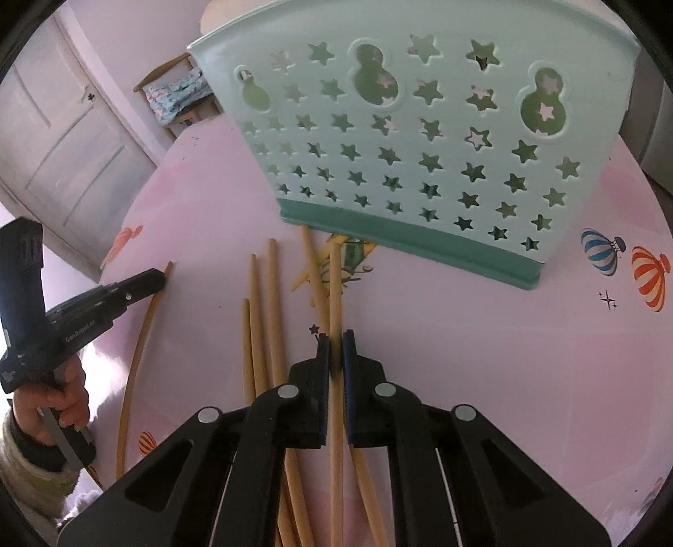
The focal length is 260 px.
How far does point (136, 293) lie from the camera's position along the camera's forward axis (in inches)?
6.37

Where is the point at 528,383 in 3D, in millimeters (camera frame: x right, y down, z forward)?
(101, 55, 97)

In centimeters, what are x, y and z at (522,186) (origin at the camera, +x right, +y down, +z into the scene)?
(7.4, -3.6, 7.6)

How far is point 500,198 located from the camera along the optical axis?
8.8 centimetres

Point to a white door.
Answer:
(63,139)

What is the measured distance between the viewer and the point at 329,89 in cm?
8.0

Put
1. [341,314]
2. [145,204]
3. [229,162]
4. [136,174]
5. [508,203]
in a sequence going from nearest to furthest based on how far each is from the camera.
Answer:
[508,203] < [341,314] < [229,162] < [145,204] < [136,174]

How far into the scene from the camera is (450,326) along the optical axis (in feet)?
0.407

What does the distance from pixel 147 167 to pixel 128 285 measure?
5.607 ft

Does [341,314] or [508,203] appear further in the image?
[341,314]

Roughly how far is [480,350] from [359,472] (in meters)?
0.085

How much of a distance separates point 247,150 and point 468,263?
262mm

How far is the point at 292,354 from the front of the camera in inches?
5.45

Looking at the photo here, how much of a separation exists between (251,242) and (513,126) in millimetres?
179

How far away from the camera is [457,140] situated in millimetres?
77

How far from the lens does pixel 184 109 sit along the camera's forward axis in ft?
2.833

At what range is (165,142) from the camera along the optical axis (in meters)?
1.107
